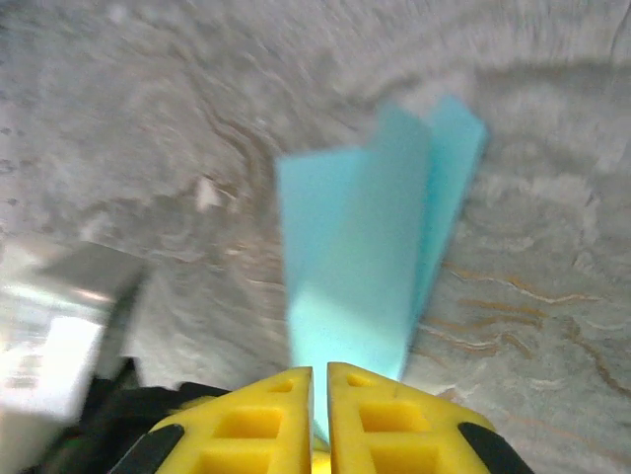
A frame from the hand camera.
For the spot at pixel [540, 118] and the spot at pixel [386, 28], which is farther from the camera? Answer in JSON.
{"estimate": "spot at pixel [386, 28]"}
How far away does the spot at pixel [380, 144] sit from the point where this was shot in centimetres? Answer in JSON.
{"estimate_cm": 12.6}
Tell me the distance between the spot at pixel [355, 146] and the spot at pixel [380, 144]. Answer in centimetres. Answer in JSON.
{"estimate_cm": 1.1}
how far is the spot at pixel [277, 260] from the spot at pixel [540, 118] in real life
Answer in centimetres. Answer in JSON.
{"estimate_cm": 11.1}
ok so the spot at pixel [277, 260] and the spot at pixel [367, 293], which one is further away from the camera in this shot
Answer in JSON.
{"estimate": "spot at pixel [277, 260]"}
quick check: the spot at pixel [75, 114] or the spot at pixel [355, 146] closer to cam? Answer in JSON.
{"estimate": "spot at pixel [355, 146]"}
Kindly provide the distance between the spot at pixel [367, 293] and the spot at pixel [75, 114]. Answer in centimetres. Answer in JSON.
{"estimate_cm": 37.2}
